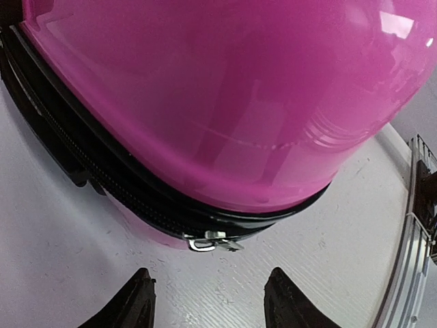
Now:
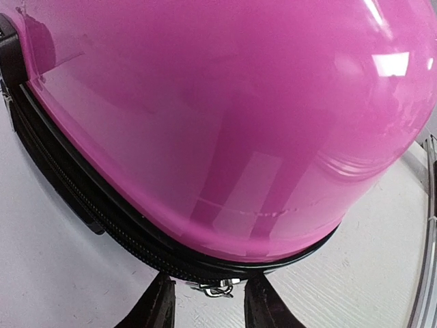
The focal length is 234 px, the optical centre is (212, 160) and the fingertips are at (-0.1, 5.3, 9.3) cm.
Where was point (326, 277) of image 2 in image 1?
[301, 255]
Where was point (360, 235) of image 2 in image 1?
[338, 218]
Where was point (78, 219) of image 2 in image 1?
[60, 170]
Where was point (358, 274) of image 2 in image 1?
[333, 257]
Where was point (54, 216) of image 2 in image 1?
[33, 170]
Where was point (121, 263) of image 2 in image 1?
[97, 222]
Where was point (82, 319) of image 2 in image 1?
[54, 278]
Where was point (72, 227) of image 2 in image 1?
[49, 181]
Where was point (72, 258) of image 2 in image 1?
[48, 214]
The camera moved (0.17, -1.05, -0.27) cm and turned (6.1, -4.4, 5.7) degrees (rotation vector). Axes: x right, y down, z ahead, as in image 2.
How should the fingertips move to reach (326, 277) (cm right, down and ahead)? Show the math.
Match in image 1: (301, 255)
Lens distortion: too large to triangulate
Depth ≈ 20.7 cm
Right of the camera ≈ 12.0 cm
Down from the camera ≈ 12.5 cm
From the fingertips = (right, down, depth) - fingertips = (12.0, 12.5, 20.7) - (-0.1, 5.3, 9.3) = (12.1, 7.2, 11.4) cm
Between the fingers? no
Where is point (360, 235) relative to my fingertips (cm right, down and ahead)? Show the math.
Match in image 1: (338, 218)
Lens distortion: too large to triangulate
Depth ≈ 24.5 cm
Right of the camera ≈ 18.8 cm
Down from the camera ≈ 9.5 cm
From the fingertips = (right, down, depth) - fingertips = (18.8, 9.5, 24.5) - (-0.1, 5.3, 9.3) = (18.9, 4.2, 15.2) cm
Between the fingers? no
